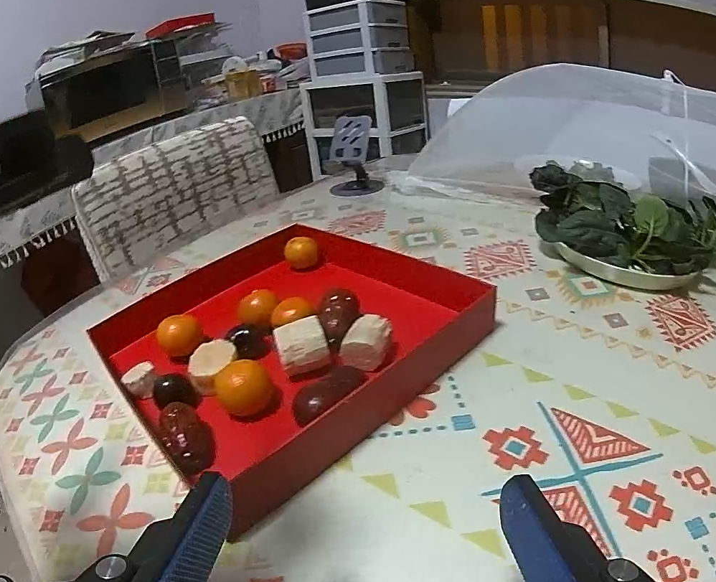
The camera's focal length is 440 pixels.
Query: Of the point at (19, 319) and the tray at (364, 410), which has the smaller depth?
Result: the tray at (364, 410)
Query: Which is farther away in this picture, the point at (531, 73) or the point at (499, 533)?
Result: the point at (531, 73)
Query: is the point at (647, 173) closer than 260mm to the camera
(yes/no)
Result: no
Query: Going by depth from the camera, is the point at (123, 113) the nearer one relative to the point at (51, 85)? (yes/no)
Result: no
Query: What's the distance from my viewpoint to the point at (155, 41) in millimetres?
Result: 1204mm
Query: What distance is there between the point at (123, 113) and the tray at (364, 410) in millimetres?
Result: 1387mm
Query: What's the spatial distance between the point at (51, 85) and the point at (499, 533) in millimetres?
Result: 1472mm
